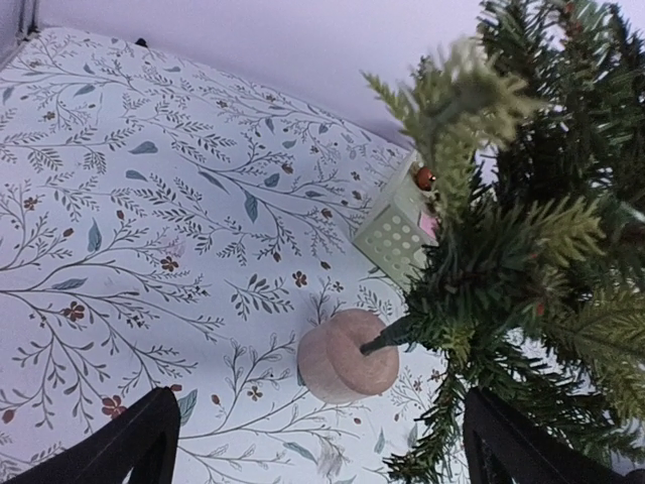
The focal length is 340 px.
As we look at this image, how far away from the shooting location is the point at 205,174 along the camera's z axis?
0.343 metres

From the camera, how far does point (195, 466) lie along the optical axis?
19.5 cm

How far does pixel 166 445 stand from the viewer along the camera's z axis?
8.3cm

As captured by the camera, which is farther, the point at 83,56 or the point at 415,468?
the point at 83,56

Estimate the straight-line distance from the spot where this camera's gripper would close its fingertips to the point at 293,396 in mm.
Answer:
192

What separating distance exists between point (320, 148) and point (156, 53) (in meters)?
0.282

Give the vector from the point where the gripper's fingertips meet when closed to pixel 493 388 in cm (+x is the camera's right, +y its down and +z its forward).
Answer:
(10.1, 3.7, 7.7)

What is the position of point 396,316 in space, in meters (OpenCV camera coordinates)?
(0.089, 0.091, 0.384)

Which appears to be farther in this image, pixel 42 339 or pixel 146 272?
pixel 146 272

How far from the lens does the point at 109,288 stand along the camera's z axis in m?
0.231

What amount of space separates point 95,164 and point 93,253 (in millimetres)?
96

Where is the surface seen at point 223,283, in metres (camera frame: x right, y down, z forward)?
(-0.084, 0.041, 0.290)

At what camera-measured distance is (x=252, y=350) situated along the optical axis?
271 mm

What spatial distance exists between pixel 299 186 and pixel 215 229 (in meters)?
0.136

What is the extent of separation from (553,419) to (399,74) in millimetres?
554

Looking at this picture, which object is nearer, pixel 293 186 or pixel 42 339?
pixel 42 339

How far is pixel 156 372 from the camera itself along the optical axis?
219 mm

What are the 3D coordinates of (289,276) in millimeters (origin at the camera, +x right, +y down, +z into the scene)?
(-29, 39, 333)

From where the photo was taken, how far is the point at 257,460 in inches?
8.66

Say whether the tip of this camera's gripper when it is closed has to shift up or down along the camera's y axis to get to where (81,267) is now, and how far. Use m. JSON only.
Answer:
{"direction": "up", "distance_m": 0.028}

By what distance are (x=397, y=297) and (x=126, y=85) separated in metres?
0.422

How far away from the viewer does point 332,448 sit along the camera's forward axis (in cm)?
25.6

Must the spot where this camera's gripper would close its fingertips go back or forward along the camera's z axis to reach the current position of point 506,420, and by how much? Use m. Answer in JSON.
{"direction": "back", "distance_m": 0.025}

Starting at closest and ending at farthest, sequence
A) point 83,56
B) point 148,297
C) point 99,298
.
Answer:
point 99,298
point 148,297
point 83,56

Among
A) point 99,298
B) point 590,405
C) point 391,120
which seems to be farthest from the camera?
point 391,120

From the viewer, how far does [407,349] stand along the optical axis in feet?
1.178

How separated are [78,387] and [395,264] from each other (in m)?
0.342
